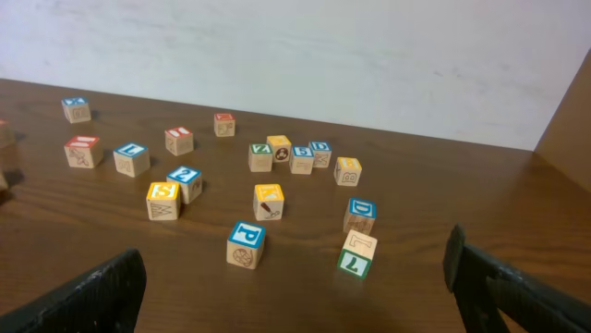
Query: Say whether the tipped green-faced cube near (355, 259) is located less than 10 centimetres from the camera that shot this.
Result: Nope.
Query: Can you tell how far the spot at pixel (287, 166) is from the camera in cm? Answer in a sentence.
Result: The camera sees the spot at pixel (287, 166) at a depth of 45.8 centimetres.
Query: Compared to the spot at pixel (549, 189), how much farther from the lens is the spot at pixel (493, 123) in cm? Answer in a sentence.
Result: The spot at pixel (493, 123) sits deeper in the scene than the spot at pixel (549, 189), by 10.2 centimetres.
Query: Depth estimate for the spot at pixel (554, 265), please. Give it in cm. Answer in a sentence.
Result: From the lens, the spot at pixel (554, 265) is about 35.7 centimetres away.
